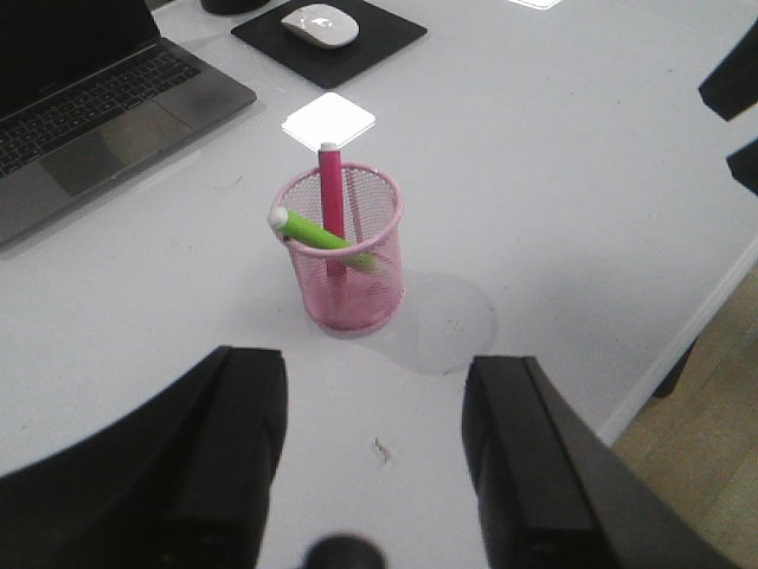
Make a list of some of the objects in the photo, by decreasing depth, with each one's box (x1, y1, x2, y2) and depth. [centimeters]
black mouse pad: [232, 0, 426, 89]; 71.9 cm
white computer mouse: [281, 4, 359, 49]; 70.1 cm
gray laptop: [0, 0, 256, 245]; 67.8 cm
white sticky note pad: [282, 92, 375, 152]; 61.9 cm
red marker: [319, 142, 345, 276]; 39.7 cm
pink mesh pen holder: [274, 164, 404, 337]; 39.6 cm
green marker: [268, 207, 377, 273]; 36.3 cm

